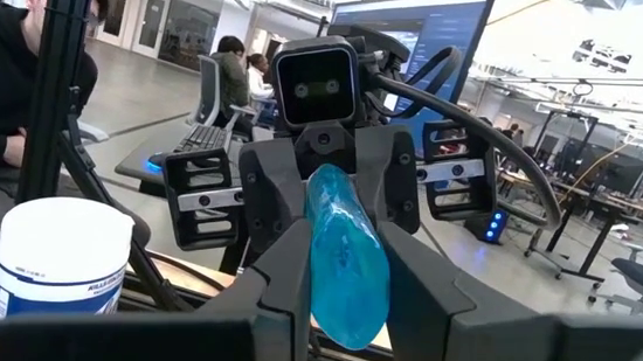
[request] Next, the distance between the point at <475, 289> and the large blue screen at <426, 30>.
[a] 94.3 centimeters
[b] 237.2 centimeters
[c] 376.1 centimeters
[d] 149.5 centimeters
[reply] [a]
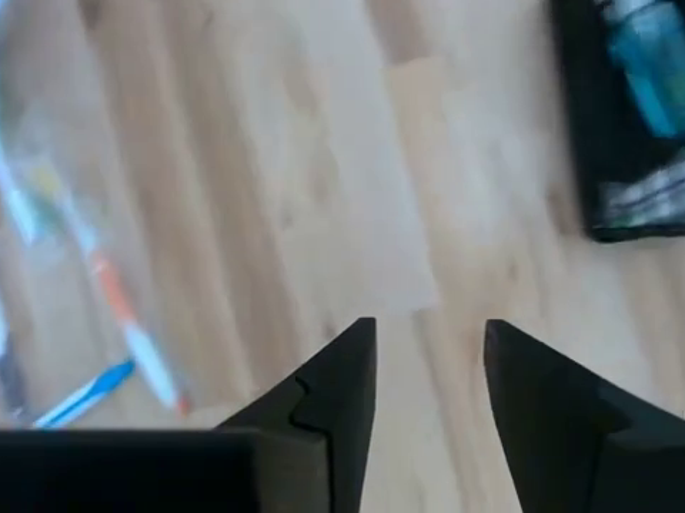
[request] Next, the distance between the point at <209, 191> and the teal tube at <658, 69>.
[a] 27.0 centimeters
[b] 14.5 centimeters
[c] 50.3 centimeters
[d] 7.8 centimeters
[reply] [a]
